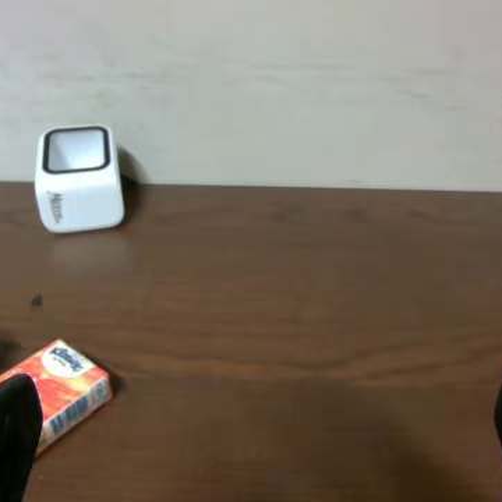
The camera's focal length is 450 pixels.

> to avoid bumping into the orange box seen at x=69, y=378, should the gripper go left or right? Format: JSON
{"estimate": "right"}
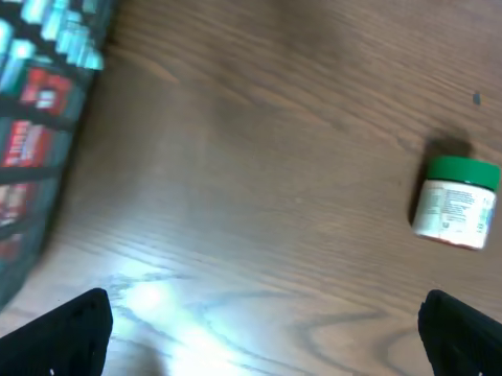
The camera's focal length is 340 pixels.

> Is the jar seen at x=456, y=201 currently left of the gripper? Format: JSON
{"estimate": false}
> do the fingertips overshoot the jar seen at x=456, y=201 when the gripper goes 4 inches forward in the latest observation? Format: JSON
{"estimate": false}
